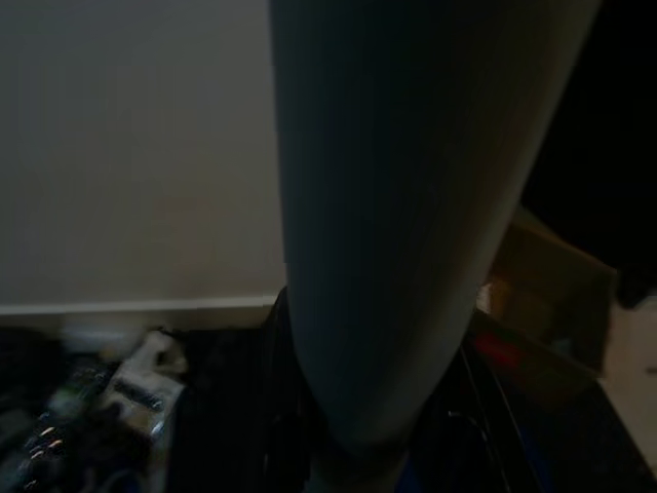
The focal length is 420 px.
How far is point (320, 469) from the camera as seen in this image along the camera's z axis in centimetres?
7.6

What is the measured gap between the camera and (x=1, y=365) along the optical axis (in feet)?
2.322

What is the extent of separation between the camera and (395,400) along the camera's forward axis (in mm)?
64

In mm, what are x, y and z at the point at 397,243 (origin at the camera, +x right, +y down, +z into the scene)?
(8, 0, 52)

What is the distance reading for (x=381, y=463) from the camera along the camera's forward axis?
0.078m

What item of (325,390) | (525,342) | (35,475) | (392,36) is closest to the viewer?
(392,36)

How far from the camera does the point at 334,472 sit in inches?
3.01

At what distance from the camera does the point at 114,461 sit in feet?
2.135

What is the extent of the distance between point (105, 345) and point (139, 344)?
0.057 m

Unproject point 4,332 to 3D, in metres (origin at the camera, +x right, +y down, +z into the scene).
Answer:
(-0.583, 0.154, 0.741)

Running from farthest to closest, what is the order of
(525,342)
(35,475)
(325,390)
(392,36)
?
(525,342) → (35,475) → (325,390) → (392,36)

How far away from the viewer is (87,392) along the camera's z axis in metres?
0.703

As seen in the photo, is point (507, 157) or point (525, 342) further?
point (525, 342)

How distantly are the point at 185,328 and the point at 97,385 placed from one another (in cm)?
17.9

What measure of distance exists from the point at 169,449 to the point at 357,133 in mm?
795

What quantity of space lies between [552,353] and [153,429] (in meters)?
0.729

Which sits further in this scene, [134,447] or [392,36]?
[134,447]

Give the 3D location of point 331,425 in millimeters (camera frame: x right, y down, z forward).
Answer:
(0, 29, 68)

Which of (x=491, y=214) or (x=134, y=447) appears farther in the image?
(x=134, y=447)

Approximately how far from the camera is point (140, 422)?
712mm

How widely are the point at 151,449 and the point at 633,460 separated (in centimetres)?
90.8

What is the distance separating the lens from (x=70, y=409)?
677mm

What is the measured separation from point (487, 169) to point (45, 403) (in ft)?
2.797
